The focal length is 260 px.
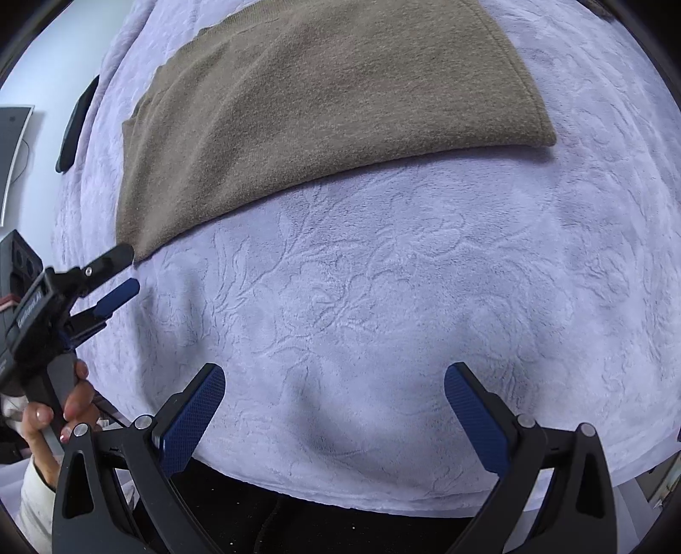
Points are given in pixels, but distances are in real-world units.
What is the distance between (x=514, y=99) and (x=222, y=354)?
257 mm

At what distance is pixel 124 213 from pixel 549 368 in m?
0.382

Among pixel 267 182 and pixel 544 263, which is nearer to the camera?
pixel 544 263

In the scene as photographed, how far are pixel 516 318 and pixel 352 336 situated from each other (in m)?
0.092

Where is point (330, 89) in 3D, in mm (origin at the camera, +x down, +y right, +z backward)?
(-121, -4, -124)

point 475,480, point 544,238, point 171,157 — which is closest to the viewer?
point 544,238

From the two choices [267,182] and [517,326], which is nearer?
[517,326]

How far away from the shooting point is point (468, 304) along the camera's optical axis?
4.85 inches

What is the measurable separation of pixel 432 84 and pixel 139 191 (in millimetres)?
273

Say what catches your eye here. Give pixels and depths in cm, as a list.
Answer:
- garment [324,98]: 12.6 cm

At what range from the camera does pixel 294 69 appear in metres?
0.124

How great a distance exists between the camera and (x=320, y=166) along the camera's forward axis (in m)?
0.137

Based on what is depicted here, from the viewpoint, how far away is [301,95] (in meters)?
0.129

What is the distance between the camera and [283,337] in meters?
0.165

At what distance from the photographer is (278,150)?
14.2 cm

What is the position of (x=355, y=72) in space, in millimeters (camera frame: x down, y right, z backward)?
(-131, 11, -116)

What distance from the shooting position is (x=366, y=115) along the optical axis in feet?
0.396

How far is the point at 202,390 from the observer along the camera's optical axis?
0.089m
